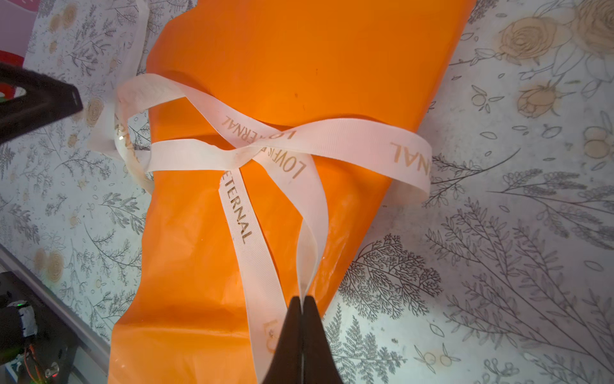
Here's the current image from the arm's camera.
- How distant is the spot at column 242, row 181 from the ribbon at column 349, row 140 in millimetres?
- roughly 86 millimetres
- Need depth of the ribbon at column 349, row 140 from the camera. (Unit: millimetres)
- I'd estimate 123 millimetres.
- The spot at column 63, row 224 nearer to the lens than the spot at column 392, row 48? (yes/no)
- no
- Please tell me the depth of the spot at column 242, row 181 as seen from the camera. (Unit: millimetres)
- Close to 164 millimetres.
- How far away does the spot at column 293, row 63 sit from the point where this was shot in millimetres?
- Roughly 151 millimetres.
- Please report the distance between the lens and the spot at column 391, row 289. (Unit: millimetres)
- The spot at column 391, row 289 sits about 151 millimetres away.
